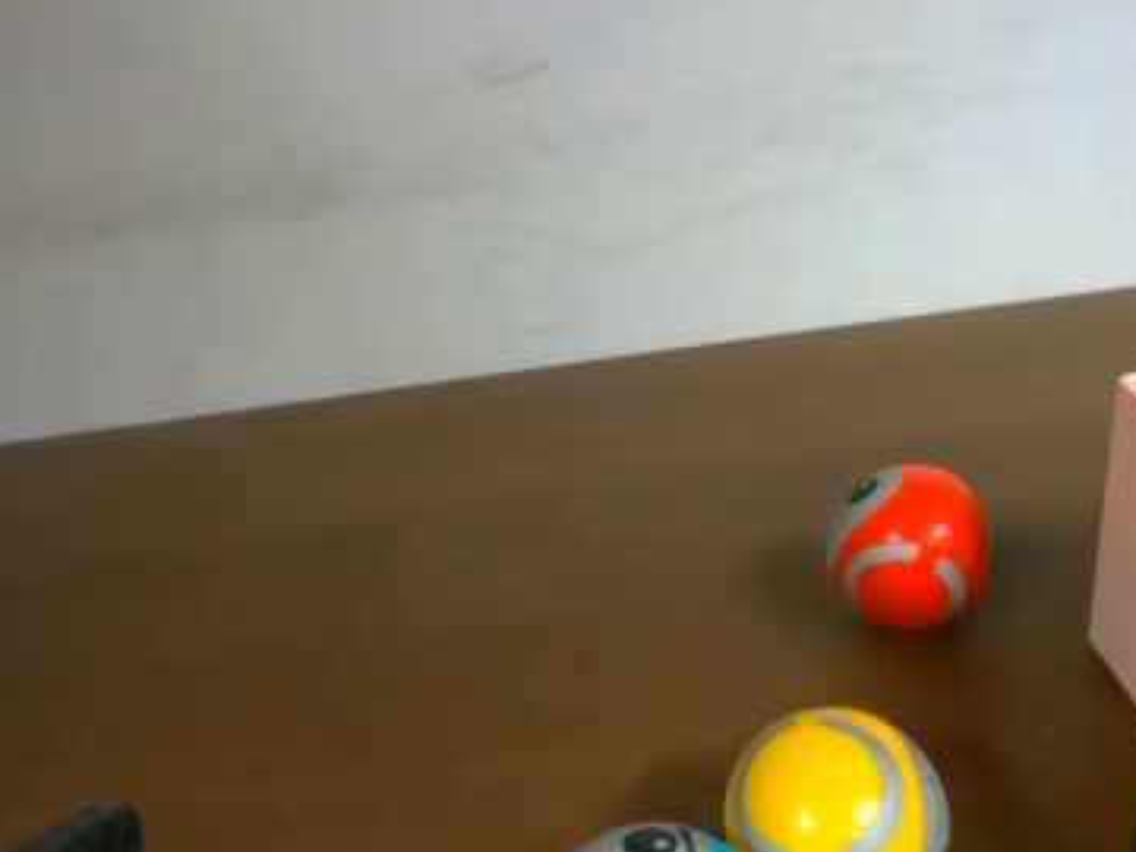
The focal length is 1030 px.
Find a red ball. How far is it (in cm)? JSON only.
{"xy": [913, 544], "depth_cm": 34.9}
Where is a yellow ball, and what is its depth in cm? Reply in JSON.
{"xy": [834, 790], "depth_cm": 25.0}
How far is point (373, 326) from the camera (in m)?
0.61
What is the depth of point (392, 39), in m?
0.54
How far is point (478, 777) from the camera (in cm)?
34.2
